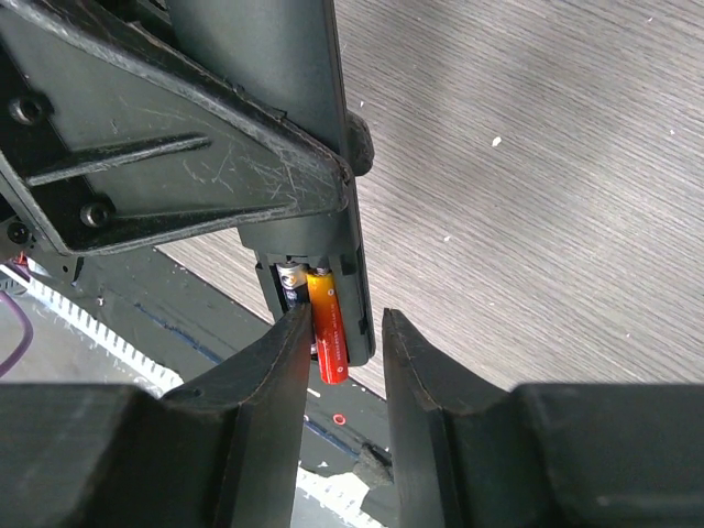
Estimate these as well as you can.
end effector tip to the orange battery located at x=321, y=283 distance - 0.019m
